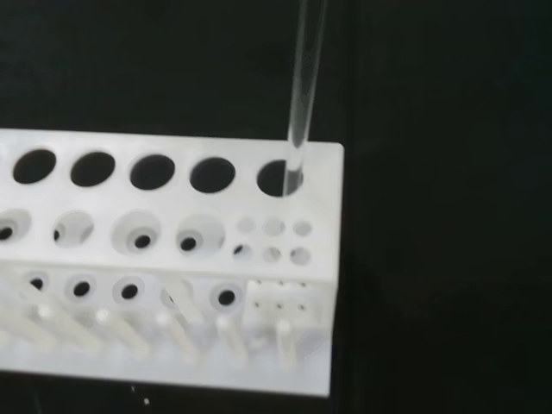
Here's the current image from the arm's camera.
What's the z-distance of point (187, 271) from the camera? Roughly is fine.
22 cm
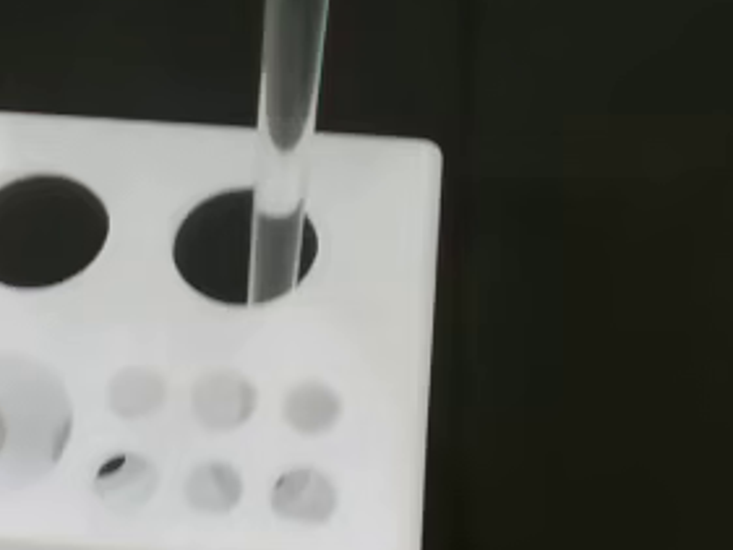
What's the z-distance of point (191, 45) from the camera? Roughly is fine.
36 cm
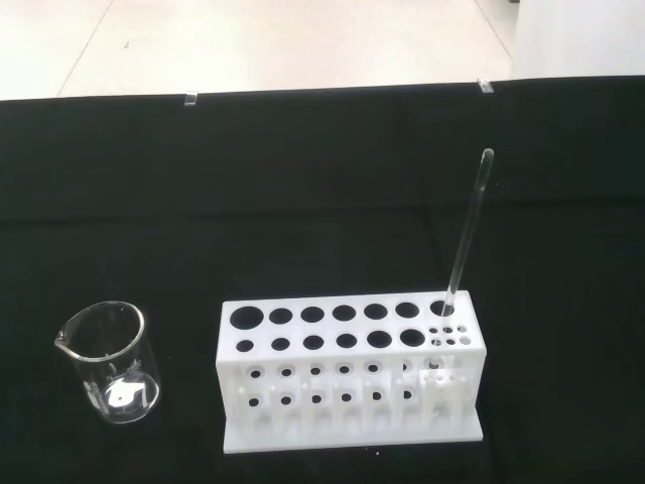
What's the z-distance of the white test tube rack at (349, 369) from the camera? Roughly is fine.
53 cm
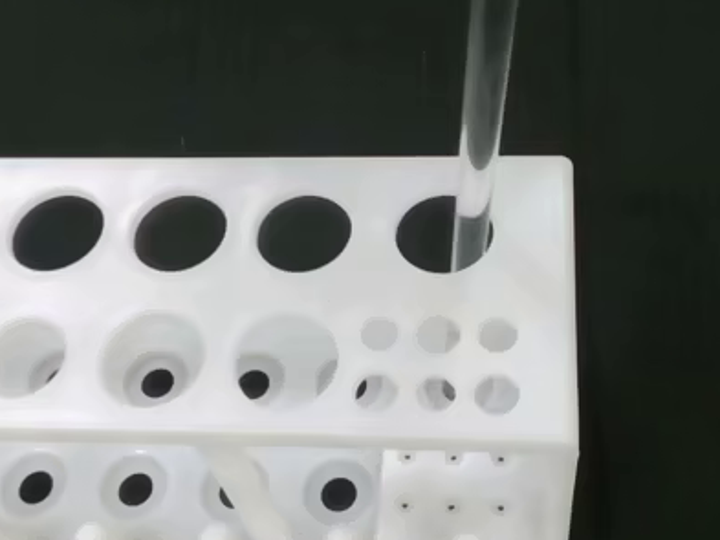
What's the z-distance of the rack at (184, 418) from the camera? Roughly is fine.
23 cm
